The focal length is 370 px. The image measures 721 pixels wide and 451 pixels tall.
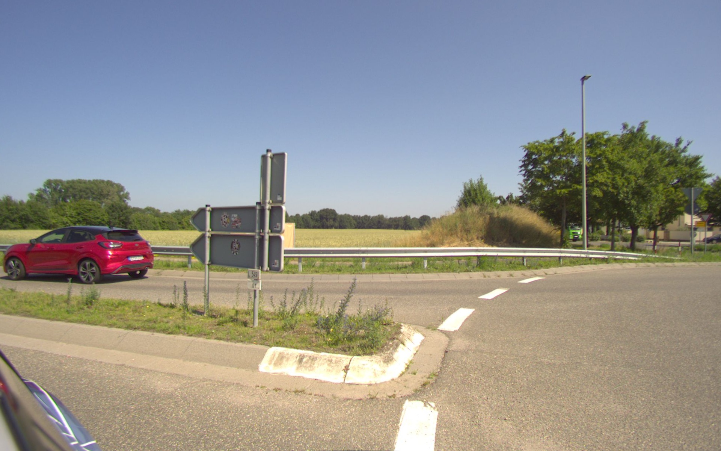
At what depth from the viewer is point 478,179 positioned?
4404cm

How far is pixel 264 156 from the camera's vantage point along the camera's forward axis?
15.9ft

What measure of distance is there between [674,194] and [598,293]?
26222mm

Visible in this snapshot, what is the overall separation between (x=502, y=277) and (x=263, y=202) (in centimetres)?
911

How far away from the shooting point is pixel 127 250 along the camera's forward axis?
9721 mm

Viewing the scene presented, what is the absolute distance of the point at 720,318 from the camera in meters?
5.97

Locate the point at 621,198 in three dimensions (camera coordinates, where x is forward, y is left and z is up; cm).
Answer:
(2336, -1664, 155)

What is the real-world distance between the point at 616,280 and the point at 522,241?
52.5 ft

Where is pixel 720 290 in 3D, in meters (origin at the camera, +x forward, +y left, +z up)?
(8.66, -8.44, -1.48)

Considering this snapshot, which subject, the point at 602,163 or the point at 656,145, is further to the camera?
the point at 656,145

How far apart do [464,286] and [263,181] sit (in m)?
6.65

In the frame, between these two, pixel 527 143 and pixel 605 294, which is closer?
pixel 605 294

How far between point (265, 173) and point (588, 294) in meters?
7.37

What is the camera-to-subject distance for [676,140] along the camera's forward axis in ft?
99.4

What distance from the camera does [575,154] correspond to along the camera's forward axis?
21.9m

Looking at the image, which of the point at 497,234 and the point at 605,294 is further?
the point at 497,234

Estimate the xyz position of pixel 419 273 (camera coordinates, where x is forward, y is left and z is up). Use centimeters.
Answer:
(1132, -195, -145)

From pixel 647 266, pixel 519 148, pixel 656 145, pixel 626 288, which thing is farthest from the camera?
pixel 656 145

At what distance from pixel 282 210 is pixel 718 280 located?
1298cm

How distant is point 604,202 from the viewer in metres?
23.6

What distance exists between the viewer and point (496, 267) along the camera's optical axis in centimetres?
1229

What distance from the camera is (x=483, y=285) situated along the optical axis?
387 inches

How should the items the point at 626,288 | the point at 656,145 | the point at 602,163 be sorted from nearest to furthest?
the point at 626,288, the point at 602,163, the point at 656,145
